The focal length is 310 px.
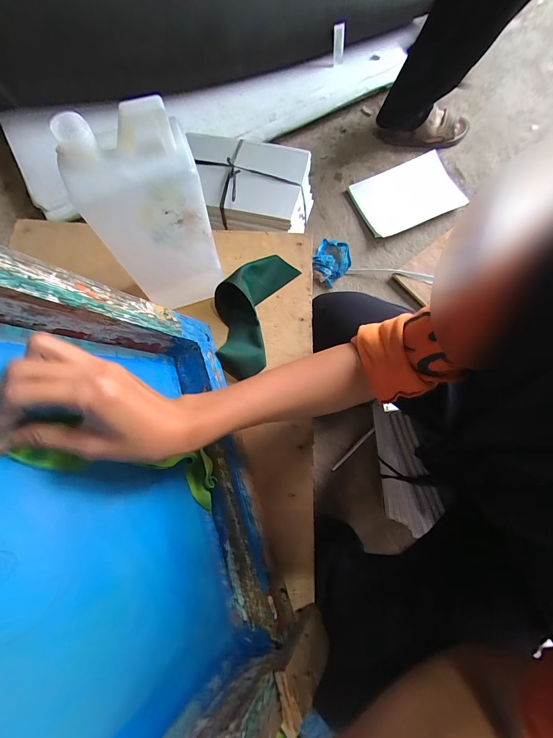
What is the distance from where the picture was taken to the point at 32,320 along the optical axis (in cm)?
22.0

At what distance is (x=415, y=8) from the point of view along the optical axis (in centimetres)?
147.8

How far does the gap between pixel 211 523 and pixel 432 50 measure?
1.213 metres

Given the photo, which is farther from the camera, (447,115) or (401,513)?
(447,115)

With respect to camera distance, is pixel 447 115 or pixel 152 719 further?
pixel 447 115

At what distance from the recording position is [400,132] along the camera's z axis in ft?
3.314

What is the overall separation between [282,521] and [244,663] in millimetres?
121

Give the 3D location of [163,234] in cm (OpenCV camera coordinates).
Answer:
(-10.4, -12.5, 28.4)

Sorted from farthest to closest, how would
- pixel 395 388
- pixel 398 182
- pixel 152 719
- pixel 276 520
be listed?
pixel 398 182, pixel 276 520, pixel 395 388, pixel 152 719

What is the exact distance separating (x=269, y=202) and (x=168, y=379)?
0.526 m

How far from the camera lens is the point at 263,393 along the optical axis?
0.273 m

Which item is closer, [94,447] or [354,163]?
[94,447]

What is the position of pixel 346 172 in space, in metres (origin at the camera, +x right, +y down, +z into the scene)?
(0.224, -0.627, 0.982)

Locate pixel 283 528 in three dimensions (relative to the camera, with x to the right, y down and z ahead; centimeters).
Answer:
(0.8, 17.7, 34.3)

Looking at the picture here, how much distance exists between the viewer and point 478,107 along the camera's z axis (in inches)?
42.89

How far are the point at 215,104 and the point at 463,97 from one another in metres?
0.869

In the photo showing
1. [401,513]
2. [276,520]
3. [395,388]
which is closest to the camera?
[395,388]

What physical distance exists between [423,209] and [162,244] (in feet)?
3.580

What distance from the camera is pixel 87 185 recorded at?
0.222 metres

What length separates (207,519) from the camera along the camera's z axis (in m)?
0.307

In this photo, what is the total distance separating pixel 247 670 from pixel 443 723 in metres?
0.149

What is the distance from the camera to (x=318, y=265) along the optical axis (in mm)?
795

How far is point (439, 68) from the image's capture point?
808 mm
